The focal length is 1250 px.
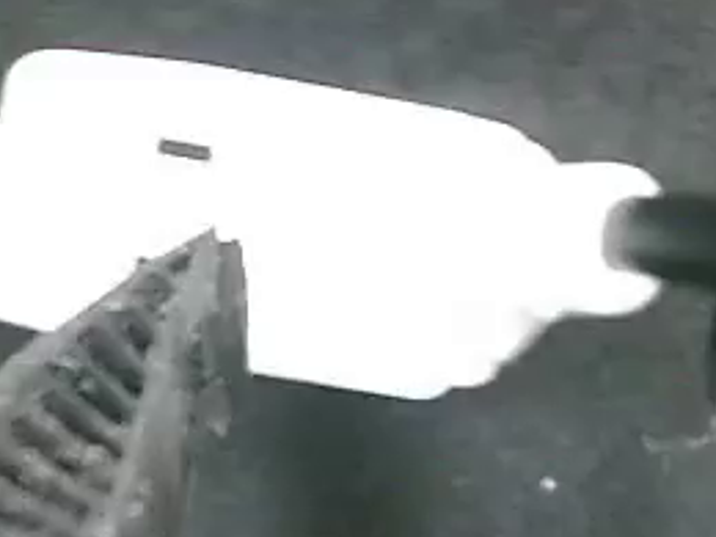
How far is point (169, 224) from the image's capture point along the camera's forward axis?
131 millimetres

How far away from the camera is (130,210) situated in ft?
0.431

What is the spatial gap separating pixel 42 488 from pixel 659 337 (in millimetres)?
80

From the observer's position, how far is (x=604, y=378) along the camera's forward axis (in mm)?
148

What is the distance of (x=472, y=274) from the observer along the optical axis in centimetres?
13.2

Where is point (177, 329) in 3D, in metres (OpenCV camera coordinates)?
(-0.016, 0.005, 0.113)

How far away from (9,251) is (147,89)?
0.023 m

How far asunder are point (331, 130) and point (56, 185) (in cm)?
3.0

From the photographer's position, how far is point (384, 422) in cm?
14.5

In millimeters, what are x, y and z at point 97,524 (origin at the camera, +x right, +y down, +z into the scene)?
(-19, 18, 92)

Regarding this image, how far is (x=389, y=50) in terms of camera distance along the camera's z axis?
0.145 m

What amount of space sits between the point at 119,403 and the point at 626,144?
2.84 inches

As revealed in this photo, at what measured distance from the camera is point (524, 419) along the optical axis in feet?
0.482

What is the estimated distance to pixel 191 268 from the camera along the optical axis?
0.120m

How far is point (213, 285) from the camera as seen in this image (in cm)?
11.9

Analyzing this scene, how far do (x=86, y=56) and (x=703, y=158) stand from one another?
0.073m

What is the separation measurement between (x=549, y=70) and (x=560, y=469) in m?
0.046

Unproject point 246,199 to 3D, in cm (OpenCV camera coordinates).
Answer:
(-1.2, -0.7, 13.1)
